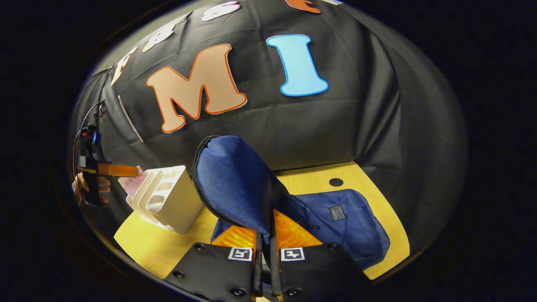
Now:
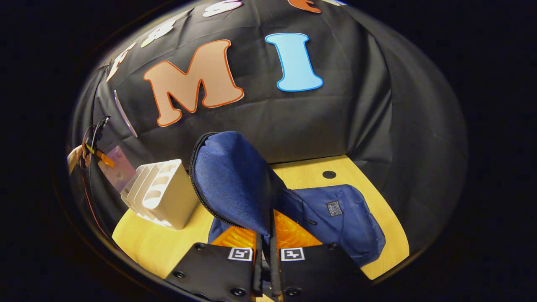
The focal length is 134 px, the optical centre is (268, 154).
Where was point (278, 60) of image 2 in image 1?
[281, 63]
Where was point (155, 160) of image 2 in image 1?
[160, 165]
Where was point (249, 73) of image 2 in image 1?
[252, 77]
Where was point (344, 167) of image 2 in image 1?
[352, 174]
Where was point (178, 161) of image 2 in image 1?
[183, 167]
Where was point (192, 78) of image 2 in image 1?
[194, 84]
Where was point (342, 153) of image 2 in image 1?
[350, 160]
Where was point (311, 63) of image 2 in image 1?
[315, 66]
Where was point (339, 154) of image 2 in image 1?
[347, 161]
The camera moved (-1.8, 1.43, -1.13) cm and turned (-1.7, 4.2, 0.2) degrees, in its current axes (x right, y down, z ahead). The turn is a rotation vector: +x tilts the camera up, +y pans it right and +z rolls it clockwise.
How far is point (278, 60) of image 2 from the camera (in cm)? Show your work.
Match in image 1: (281, 63)
Lens distortion: too large to triangulate
Depth ≈ 33.6 cm
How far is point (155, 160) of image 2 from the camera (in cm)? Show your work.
Match in image 1: (160, 165)
Lens distortion: too large to triangulate
Depth ≈ 53.9 cm
